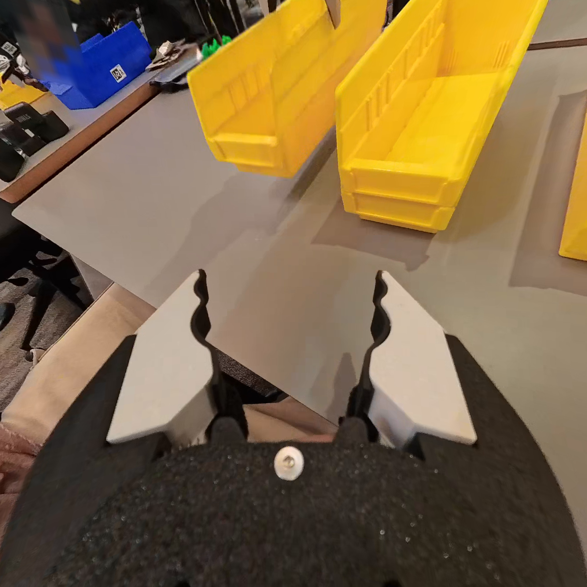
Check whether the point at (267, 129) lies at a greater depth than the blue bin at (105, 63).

no

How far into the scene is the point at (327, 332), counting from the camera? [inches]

8.9 inches or so.

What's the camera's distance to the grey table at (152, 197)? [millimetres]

It's 442 millimetres away.

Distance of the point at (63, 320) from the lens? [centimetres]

It's roughly 131.7 centimetres from the lens.

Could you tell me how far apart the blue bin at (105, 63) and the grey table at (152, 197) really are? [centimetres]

Approximately 65.9 centimetres.

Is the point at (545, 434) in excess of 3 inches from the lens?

yes

